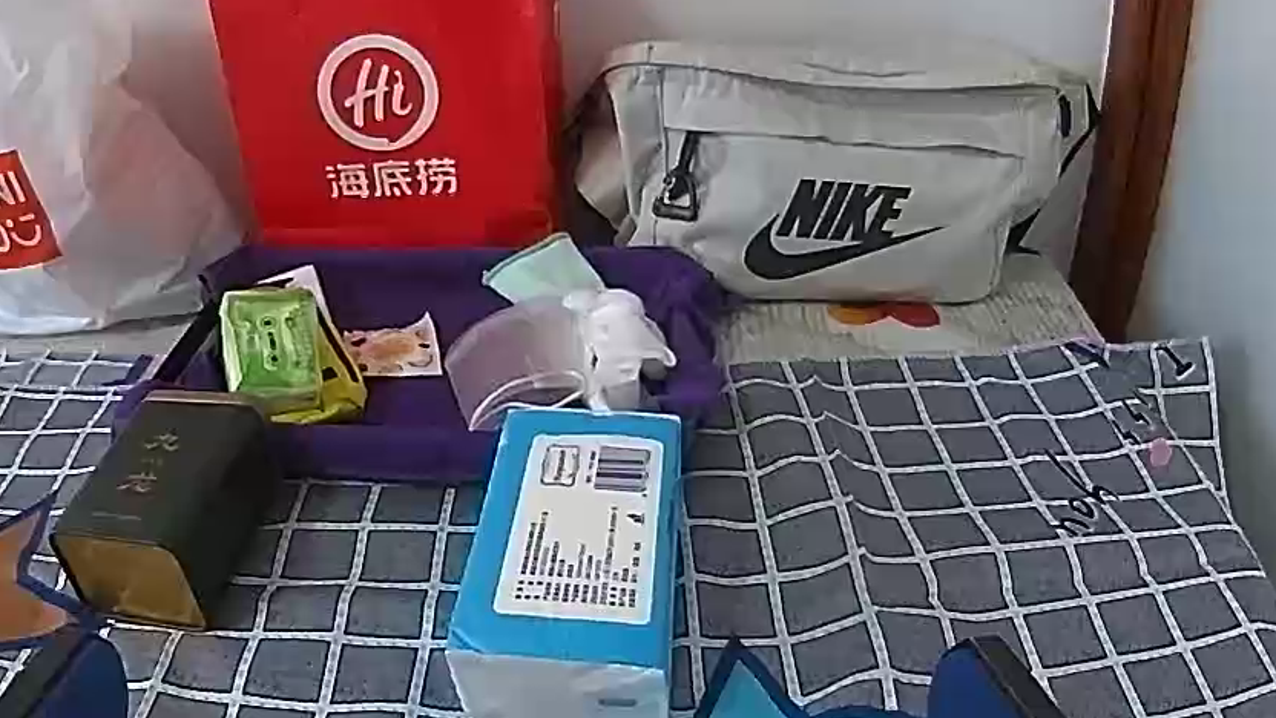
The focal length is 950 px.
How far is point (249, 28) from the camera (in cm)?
60.2
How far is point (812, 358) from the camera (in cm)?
60.7
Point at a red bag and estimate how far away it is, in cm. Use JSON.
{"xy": [394, 40], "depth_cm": 60.0}
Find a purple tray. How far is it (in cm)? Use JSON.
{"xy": [411, 434], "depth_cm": 50.9}
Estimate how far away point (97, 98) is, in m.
0.574
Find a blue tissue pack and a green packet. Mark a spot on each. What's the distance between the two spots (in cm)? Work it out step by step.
Blue tissue pack: pixel (572, 566), depth ≈ 39.2 cm
Green packet: pixel (266, 324), depth ≈ 54.9 cm
Offset in the image plane ≈ 20.7 cm
Depth offset = 54.9 - 39.2 = 15.7 cm
Straight-line distance = sqrt(offset in the image plane^2 + depth offset^2) = sqrt(20.7^2 + 15.7^2) = 26.0 cm
